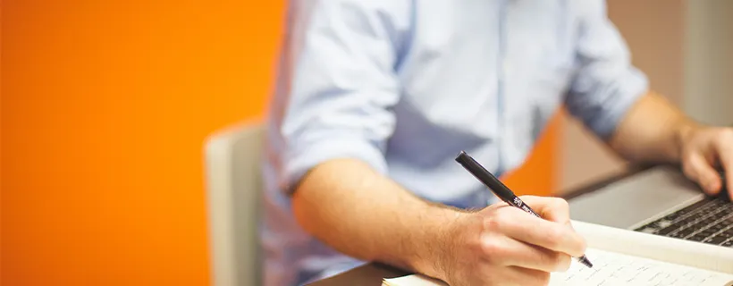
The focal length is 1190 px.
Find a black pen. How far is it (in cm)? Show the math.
Pixel: (501, 190)
Edge pixels: (459, 155), (592, 267)
Span in pixels = √((592 − 459)² + (267 − 155)²) = 174 px
Physical span ≈ 13.0 cm
Depth = focal length × physical span / span in pixels = 1190 × 13.0 / 174 = 88.9 cm
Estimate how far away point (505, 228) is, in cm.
86.2
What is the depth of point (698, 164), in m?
1.30
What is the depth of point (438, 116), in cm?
132.5
